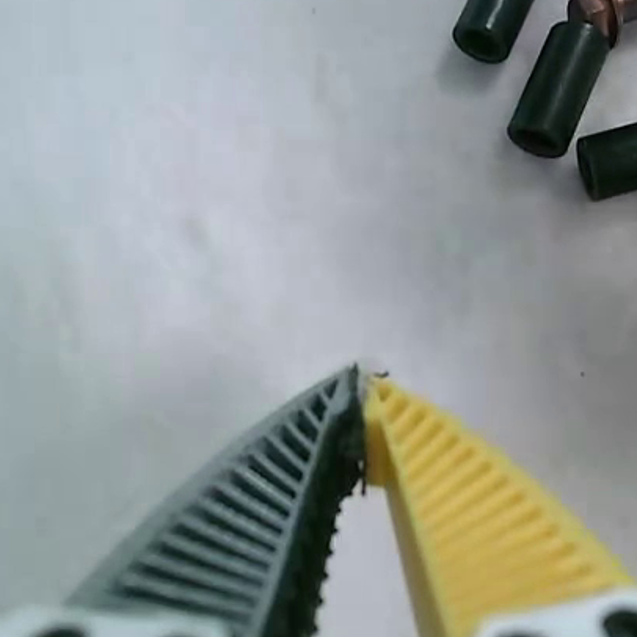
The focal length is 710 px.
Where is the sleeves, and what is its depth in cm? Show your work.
Location: (556, 88)
Edges: (531, 152), (587, 23)
Size in the image = √((587 - 531)² + (152 - 23)²) = 141 px
Real size ≈ 3.5 cm
Depth = focal length · real size / size in the image = 710 · 3.5 / 141 = 17.6 cm
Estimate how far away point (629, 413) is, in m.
0.171
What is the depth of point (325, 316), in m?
0.185
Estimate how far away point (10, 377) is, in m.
0.190
